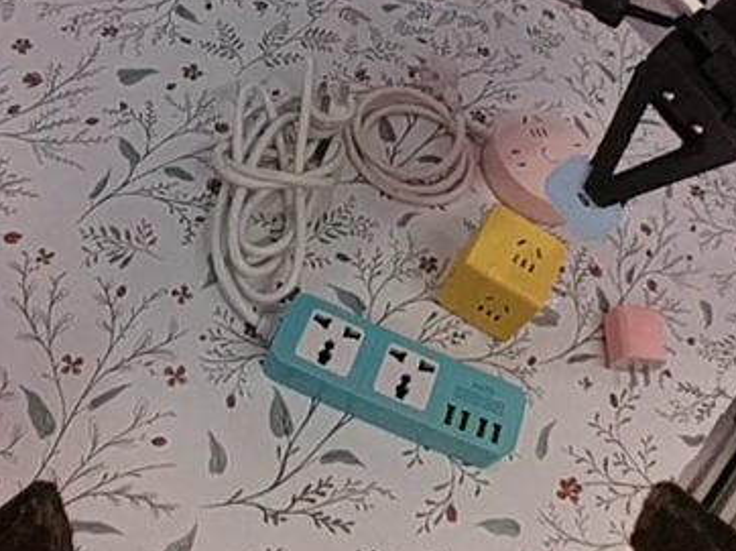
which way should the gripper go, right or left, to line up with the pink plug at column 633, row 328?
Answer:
right
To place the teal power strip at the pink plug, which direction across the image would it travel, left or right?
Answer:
right
